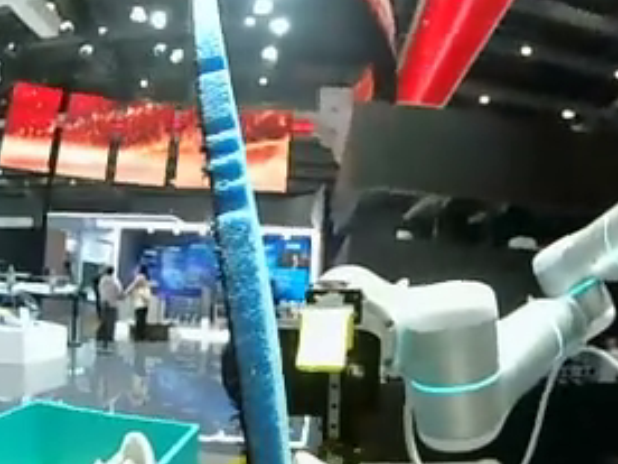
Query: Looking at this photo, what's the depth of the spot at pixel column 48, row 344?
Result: 4.74 m.
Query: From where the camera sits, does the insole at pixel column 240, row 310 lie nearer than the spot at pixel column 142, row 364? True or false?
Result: True.
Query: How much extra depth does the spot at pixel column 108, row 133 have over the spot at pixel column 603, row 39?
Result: 1.69 m.
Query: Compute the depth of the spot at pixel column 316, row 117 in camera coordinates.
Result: 6.33 m.
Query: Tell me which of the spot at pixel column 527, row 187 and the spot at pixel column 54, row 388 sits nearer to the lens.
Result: The spot at pixel column 527, row 187.
